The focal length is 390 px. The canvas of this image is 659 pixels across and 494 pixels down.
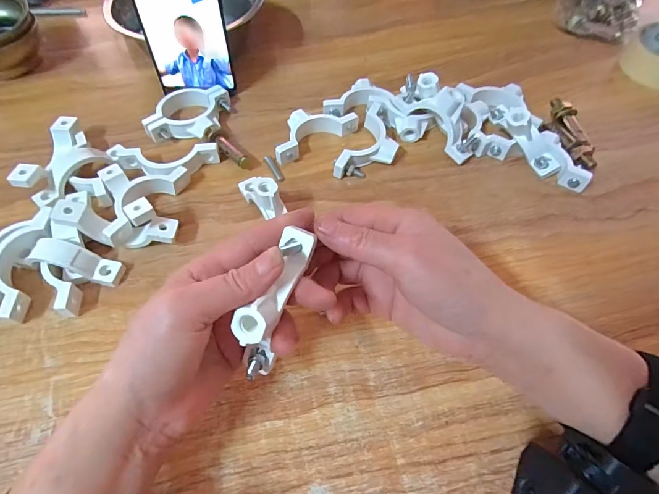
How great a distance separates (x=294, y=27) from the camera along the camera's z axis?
1.662ft

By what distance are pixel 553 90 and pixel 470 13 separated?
0.562ft

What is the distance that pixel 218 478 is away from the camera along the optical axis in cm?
23.0

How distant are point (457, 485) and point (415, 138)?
28.7cm

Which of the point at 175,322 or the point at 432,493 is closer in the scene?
the point at 175,322

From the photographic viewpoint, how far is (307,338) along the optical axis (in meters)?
0.279

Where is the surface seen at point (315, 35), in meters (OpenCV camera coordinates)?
(-0.019, -0.268, 0.500)

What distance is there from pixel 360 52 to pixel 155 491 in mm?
469

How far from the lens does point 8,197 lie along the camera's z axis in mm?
343

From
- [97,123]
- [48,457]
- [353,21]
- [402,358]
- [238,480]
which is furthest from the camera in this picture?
[353,21]

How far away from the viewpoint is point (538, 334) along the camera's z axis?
20.2 cm

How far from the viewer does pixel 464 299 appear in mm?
198

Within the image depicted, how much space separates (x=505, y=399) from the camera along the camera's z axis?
0.852ft

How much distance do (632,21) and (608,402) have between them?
0.507 meters

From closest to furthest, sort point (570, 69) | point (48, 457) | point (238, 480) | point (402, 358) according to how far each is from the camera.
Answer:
point (48, 457) < point (238, 480) < point (402, 358) < point (570, 69)

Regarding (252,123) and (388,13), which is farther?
(388,13)

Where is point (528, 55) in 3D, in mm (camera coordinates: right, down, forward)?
(234, -227, 483)

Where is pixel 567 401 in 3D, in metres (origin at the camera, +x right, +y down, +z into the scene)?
(0.119, 0.078, 0.206)

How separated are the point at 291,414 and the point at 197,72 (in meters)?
0.339

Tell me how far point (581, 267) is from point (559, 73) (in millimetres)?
267

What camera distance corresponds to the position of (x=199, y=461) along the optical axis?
234 mm

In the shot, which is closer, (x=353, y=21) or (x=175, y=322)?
(x=175, y=322)

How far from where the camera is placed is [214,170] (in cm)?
36.3
